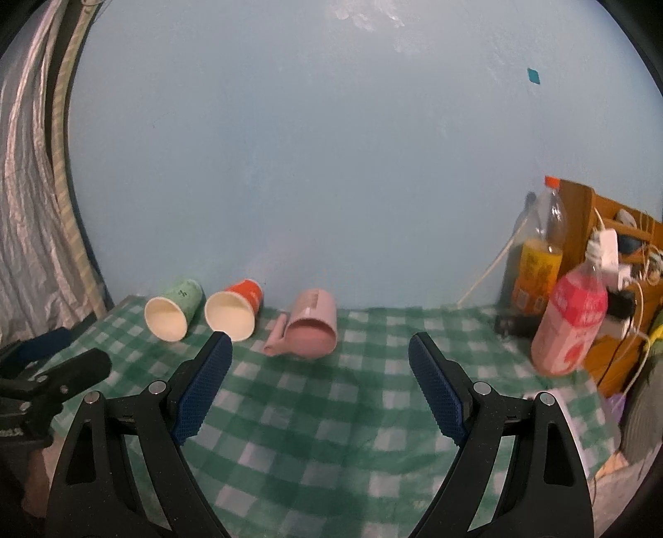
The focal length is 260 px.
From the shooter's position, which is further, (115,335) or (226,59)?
(115,335)

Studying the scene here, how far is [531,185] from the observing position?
1.097ft

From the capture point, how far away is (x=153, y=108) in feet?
1.17

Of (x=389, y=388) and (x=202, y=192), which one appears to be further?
(x=202, y=192)

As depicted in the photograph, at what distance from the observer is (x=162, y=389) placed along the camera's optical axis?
0.216ft

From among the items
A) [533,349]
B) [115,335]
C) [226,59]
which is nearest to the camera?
[533,349]

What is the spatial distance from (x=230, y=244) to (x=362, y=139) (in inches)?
11.79

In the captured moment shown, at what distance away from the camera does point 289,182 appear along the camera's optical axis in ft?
1.31

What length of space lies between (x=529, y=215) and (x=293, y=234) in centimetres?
44.7

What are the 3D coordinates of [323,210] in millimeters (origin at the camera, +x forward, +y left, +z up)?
(412, -2, 97)

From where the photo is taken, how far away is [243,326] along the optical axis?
41.8 centimetres

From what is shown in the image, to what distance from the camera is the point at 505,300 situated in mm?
428

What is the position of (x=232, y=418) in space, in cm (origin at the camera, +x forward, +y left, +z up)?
(25.6, 10.8, -17.9)

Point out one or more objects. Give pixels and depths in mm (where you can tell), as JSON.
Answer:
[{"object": "orange drink bottle", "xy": [539, 257], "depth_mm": 315}, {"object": "curtain", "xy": [29, 207]}, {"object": "red paper cup", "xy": [234, 311], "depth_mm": 448}, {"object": "pink plastic mug", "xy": [313, 325]}, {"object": "pink bottle", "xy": [572, 327]}, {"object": "green paper cup", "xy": [172, 313]}]

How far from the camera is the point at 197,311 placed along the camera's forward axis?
0.48 meters

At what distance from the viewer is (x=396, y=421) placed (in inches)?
9.71

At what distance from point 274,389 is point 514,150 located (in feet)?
1.77

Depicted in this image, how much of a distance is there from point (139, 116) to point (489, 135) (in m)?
0.67
